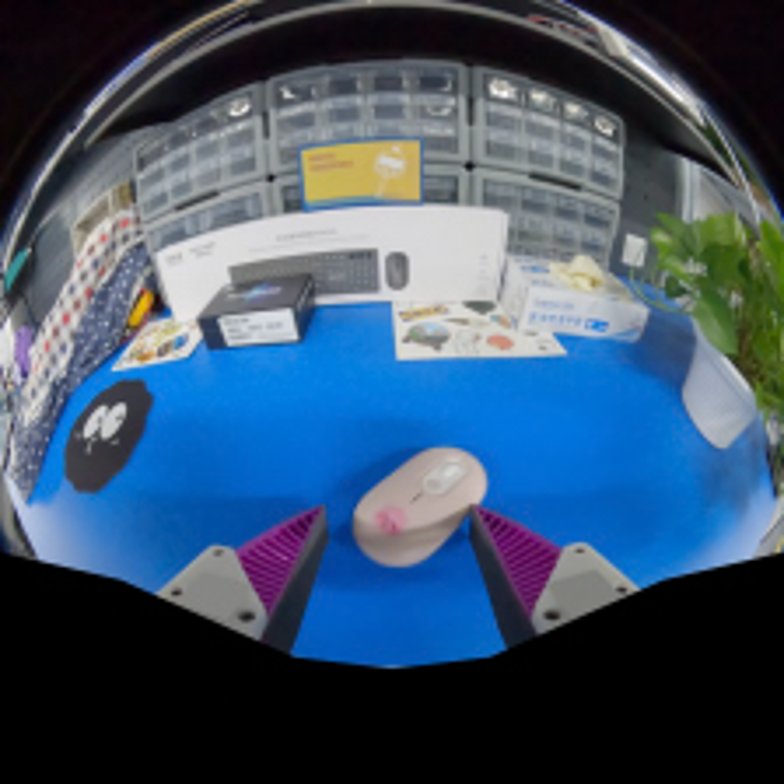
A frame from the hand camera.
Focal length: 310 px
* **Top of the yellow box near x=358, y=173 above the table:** 22 cm.
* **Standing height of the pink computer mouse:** 3 cm.
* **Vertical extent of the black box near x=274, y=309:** 6 cm.
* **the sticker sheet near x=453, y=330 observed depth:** 37 cm.
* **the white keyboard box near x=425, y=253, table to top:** 14 cm.
